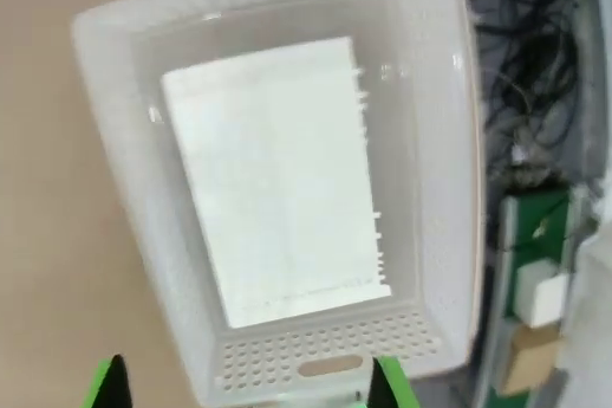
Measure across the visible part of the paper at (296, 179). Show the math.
True span: about 13.4 cm
Opposite edges: (194, 201), (368, 164)
Span in the image = sqrt((368 - 194)^2 + (201 - 164)^2) = 178 px
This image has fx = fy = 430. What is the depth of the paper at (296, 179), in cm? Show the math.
Depth = focal length * true span / span in the image = 430 * 13.4 / 178 = 32.4 cm
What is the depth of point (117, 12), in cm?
19.7
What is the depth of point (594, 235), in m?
1.177
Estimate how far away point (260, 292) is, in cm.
35.4
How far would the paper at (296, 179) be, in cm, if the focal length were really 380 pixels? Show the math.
Depth = focal length * true span / span in the image = 380 * 13.4 / 178 = 28.6 cm
